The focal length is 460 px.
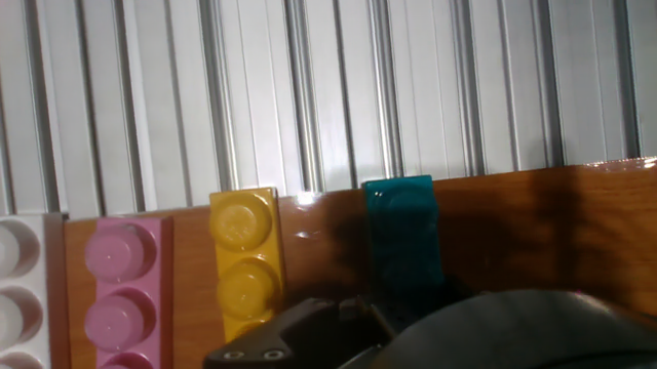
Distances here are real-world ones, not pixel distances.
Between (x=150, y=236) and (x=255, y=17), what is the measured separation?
12.6 centimetres

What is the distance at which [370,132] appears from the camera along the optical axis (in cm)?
25.5

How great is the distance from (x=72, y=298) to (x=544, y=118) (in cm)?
27.3

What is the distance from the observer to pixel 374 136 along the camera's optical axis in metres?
0.255

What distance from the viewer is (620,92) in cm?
26.0

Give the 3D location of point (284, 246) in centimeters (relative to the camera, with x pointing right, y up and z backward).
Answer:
(-2.7, -3.2, -25.1)

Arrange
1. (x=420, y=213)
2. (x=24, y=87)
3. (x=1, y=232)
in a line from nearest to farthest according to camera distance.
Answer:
1. (x=420, y=213)
2. (x=1, y=232)
3. (x=24, y=87)

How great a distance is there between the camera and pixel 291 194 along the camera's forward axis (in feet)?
0.832

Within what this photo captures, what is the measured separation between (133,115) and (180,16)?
0.058m

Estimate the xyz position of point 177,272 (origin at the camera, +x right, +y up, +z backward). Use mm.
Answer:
(-84, -46, -248)

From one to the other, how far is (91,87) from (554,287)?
0.900ft

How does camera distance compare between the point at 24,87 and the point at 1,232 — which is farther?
the point at 24,87

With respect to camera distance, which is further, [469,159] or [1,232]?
[469,159]

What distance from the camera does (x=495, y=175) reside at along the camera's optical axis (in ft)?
0.843

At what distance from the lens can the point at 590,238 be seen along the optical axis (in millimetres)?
260

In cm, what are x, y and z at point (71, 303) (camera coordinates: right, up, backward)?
(-13.9, -6.2, -24.6)

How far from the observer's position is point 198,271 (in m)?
0.248

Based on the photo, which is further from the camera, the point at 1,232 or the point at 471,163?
the point at 471,163

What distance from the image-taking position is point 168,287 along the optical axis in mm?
242

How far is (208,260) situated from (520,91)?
7.63 inches

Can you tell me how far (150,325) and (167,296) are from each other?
20 mm

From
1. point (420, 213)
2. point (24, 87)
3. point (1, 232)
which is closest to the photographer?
point (420, 213)

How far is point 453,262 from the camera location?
25.6 centimetres
